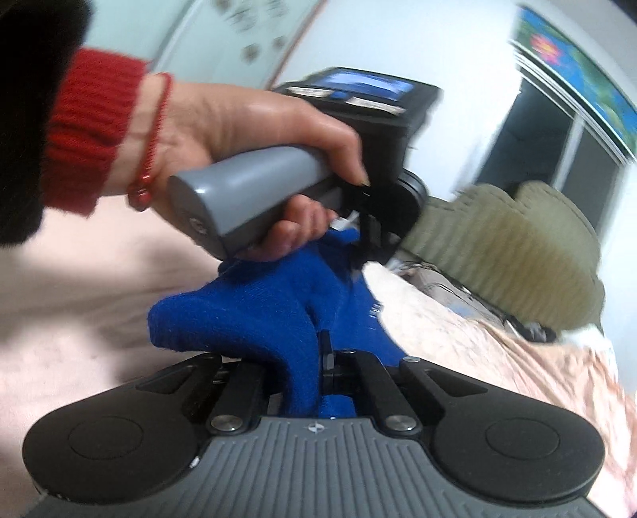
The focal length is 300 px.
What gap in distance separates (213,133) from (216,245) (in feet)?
0.163

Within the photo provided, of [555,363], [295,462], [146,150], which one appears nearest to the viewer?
[295,462]

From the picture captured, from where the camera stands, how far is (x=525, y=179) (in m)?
1.331

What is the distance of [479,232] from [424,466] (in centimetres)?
158.1

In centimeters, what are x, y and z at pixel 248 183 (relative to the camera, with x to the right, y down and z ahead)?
(-2.7, -3.5, 11.4)

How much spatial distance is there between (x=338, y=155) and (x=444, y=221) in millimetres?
1417

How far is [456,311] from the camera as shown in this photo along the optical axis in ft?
2.980

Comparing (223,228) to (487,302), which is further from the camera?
(487,302)

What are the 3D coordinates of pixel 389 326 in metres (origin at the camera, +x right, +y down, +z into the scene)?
(0.110, 0.085, 0.427)

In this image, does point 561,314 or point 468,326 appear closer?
point 468,326

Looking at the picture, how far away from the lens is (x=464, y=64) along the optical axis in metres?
1.198

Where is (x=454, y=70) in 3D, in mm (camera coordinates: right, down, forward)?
(764, -1093, 1223)

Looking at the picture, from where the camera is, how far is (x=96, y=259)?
21.3cm

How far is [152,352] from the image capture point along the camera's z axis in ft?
0.554

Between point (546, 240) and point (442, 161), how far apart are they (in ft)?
2.470

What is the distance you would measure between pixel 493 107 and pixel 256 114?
1731 millimetres

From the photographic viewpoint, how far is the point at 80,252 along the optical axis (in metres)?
0.205

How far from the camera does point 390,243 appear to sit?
0.777ft

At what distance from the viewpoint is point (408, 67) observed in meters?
1.266

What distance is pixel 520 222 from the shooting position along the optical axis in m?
1.301

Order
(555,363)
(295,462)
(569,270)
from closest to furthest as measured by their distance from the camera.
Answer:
(295,462) < (555,363) < (569,270)

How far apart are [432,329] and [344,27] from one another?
1639 mm

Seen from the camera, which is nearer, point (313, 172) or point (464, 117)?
point (313, 172)
